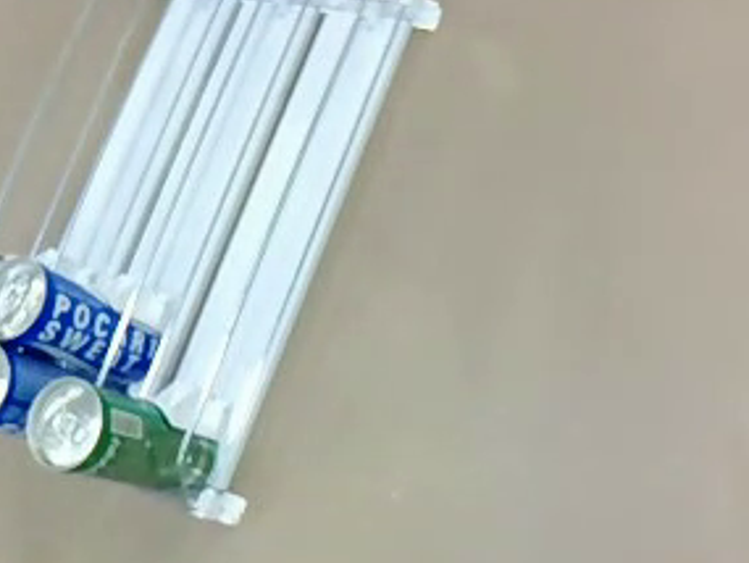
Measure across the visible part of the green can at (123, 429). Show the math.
Actual size ≈ 4.8 cm
Opposite edges: (108, 478), (134, 398)
Size in pixels = √((134 − 108)² + (478 − 398)²) = 84 px
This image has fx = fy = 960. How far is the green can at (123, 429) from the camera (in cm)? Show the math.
Distance = focal length × actual size ÷ size in pixels = 960 × 4.8 ÷ 84 = 54.9 cm
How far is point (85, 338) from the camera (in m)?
0.583
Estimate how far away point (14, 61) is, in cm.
80.5
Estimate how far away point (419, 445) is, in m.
0.572
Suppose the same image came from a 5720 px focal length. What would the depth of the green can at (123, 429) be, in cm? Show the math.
Distance = focal length × actual size ÷ size in pixels = 5720 × 4.8 ÷ 84 = 326.9 cm
